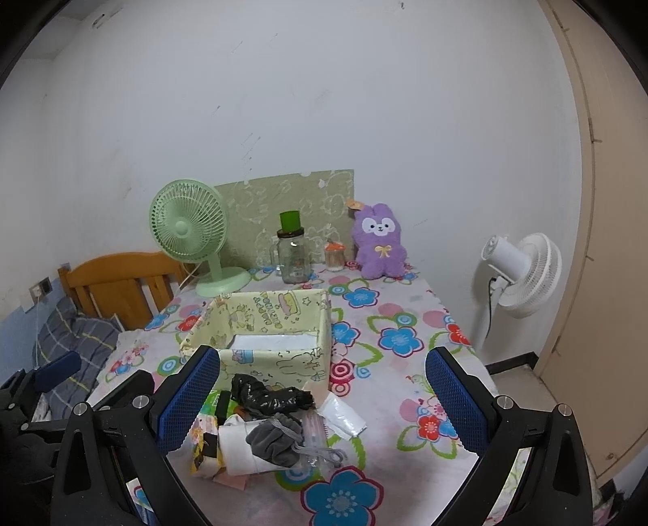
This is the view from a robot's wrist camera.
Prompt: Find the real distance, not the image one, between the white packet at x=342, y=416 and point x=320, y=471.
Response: 0.075 m

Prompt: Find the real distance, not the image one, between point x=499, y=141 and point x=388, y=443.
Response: 0.925 m

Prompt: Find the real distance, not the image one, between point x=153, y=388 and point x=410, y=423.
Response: 0.285 m

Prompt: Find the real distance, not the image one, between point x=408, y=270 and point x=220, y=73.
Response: 0.841 m

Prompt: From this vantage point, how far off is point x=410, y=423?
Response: 0.262 m

